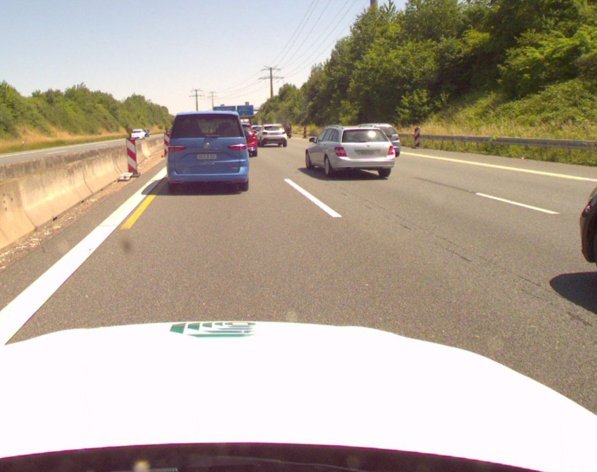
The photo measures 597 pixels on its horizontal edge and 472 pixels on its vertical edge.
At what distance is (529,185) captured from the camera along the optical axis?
13.3 meters

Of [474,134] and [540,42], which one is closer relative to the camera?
[474,134]

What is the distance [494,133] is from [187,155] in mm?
18561

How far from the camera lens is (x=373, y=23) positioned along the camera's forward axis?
6491 centimetres

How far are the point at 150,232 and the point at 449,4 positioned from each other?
155ft

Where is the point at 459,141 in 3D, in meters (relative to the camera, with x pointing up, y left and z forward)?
(5.10, -8.39, 29.77)

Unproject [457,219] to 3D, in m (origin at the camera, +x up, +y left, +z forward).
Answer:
(0.31, -2.35, 8.74)

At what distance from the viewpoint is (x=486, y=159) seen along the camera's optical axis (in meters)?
21.8

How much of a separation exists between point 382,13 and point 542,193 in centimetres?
6125

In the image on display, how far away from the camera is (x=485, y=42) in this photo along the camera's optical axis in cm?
3961

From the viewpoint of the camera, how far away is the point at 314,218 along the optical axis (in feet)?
28.9

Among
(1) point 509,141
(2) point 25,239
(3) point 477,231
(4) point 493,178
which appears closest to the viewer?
(2) point 25,239

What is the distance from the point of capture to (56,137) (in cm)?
7271

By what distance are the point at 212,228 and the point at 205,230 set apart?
0.11 meters

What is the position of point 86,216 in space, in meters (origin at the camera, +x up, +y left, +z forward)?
(0.28, 3.62, 8.69)

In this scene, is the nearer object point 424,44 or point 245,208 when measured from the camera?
point 245,208

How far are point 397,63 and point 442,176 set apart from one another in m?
32.4

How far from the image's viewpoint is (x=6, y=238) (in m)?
6.26

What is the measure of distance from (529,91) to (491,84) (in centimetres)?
805

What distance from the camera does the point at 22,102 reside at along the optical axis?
70.9 metres

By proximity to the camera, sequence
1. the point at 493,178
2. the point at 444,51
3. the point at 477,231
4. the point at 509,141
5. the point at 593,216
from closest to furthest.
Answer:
the point at 593,216 < the point at 477,231 < the point at 493,178 < the point at 509,141 < the point at 444,51

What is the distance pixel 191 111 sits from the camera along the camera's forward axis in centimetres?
1155

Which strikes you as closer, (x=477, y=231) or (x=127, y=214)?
(x=477, y=231)
